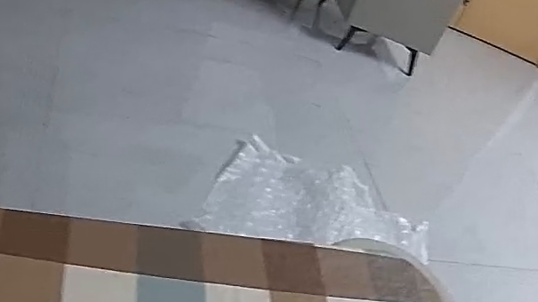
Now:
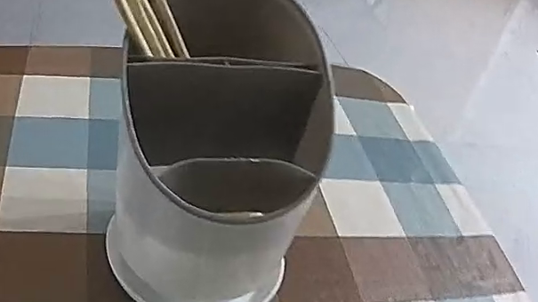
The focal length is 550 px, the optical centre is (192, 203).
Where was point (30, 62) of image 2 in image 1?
[72, 244]
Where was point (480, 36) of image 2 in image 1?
[496, 132]
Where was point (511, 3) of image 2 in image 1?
[527, 88]
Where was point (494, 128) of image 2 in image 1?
[500, 244]
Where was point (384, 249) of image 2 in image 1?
out of view
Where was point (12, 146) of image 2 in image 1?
out of view
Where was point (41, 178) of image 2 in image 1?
out of view
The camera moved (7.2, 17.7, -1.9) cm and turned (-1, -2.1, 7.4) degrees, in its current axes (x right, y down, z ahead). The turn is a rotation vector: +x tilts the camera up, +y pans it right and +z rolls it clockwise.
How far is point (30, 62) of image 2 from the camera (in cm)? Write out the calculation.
Match in image 1: (72, 244)
Lens distortion: too large to triangulate
Estimated depth ≈ 50.3 cm
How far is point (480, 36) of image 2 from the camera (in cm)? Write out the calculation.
Match in image 1: (496, 132)
Lens distortion: too large to triangulate
Estimated depth ≈ 177.3 cm
